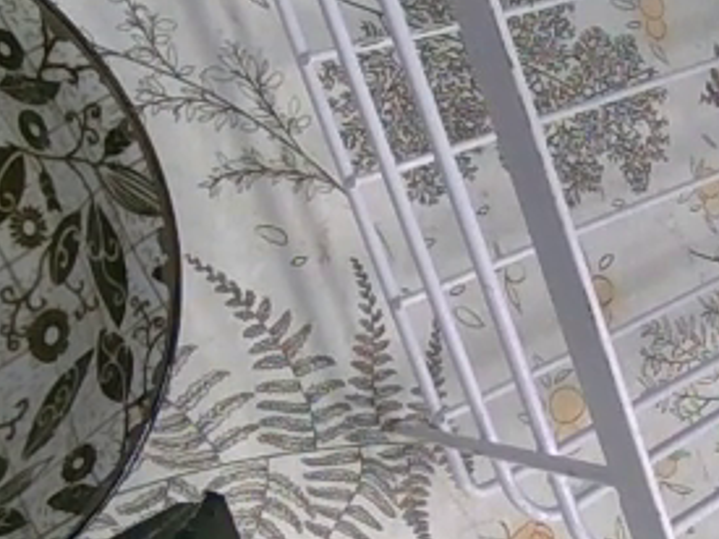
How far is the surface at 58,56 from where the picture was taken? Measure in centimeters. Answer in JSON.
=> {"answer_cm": 19.4}
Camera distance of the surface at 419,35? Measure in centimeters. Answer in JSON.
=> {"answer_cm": 31.0}
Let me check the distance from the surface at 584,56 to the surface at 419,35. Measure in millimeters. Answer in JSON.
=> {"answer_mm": 60}
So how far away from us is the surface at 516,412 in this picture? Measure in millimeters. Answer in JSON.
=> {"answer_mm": 313}
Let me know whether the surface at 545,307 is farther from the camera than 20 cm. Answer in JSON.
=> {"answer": true}
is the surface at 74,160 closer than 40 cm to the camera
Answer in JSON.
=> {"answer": true}
